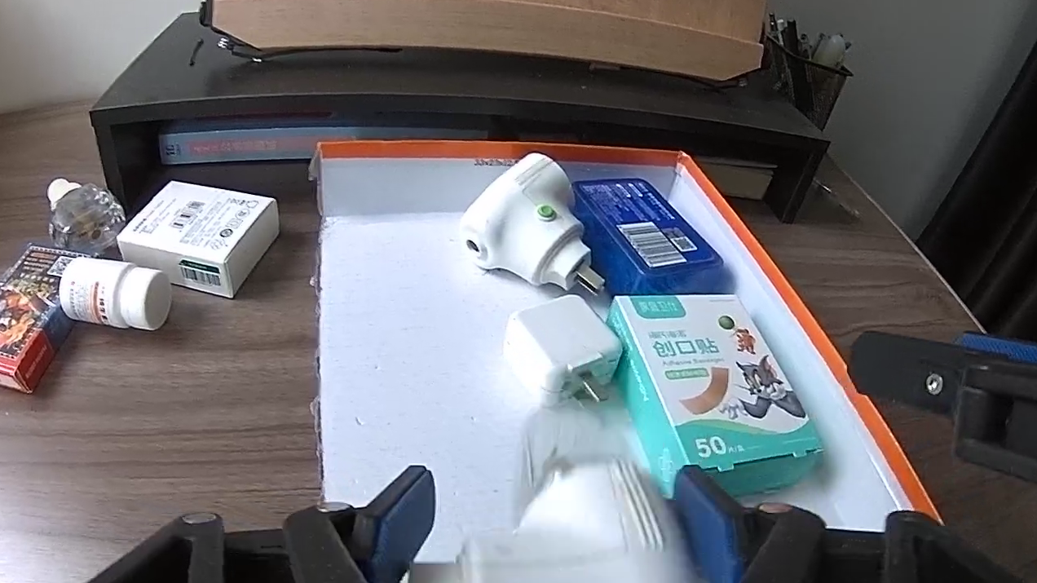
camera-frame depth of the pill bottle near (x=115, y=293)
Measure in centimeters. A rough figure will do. 23 centimeters
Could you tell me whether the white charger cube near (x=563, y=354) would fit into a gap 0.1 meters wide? Yes
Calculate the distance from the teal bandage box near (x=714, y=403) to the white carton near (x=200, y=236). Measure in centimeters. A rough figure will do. 26 centimeters
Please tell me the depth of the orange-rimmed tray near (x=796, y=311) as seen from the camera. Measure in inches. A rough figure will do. 11 inches
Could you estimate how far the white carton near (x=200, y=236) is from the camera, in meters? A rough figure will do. 0.27 meters
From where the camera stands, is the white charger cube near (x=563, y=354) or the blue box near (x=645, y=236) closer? The white charger cube
